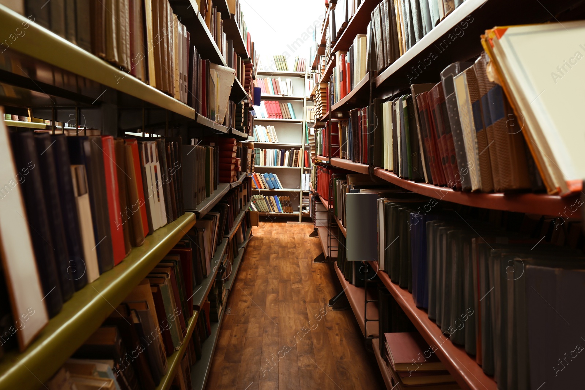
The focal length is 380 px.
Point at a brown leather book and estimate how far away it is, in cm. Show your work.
Pixel: (501, 134)
Opposite edges: (481, 56), (516, 188)
Apparent size = sqrt((516 - 481)^2 + (188 - 56)^2) = 137 px
True size ≈ 24.4 cm
Depth = focal length * true size / apparent size = 380 * 24.4 / 137 = 67.7 cm
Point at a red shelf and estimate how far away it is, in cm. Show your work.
Pixel: (486, 199)
Opposite edges: (374, 173), (569, 208)
Apparent size = sqrt((569 - 374)^2 + (208 - 173)^2) = 198 px
True size ≈ 36.4 cm
Depth = focal length * true size / apparent size = 380 * 36.4 / 198 = 69.9 cm
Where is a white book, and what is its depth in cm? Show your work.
Pixel: (85, 222)
Opposite edges: (78, 165), (92, 280)
Apparent size = sqrt((92 - 78)^2 + (280 - 165)^2) = 116 px
True size ≈ 21.3 cm
Depth = focal length * true size / apparent size = 380 * 21.3 / 116 = 69.8 cm
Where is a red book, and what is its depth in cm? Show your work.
Pixel: (113, 199)
Opposite edges: (106, 135), (119, 262)
Apparent size = sqrt((119 - 106)^2 + (262 - 135)^2) = 128 px
True size ≈ 27.1 cm
Depth = focal length * true size / apparent size = 380 * 27.1 / 128 = 80.5 cm
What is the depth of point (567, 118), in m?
0.584
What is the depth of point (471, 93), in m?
0.758
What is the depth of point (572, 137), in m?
0.572
